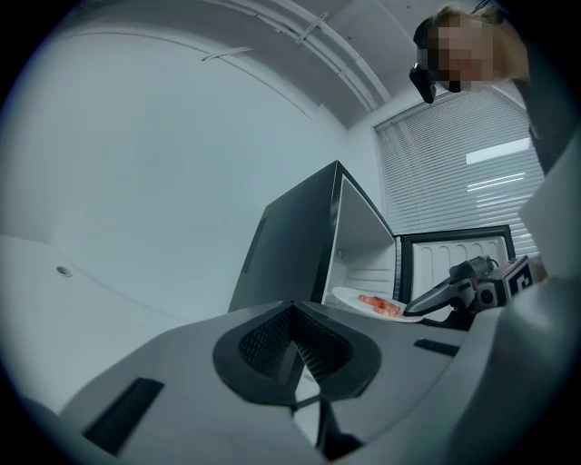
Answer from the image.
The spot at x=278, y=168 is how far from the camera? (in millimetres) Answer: approximately 632 mm
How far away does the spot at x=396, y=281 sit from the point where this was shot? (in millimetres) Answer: approximately 389 mm
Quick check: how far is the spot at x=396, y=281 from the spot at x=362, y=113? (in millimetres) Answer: approximately 1793 mm
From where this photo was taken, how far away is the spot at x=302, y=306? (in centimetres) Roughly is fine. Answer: approximately 10 cm
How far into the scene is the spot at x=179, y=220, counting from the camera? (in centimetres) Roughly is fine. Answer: approximately 37 cm
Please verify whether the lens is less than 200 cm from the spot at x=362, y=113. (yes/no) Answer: yes
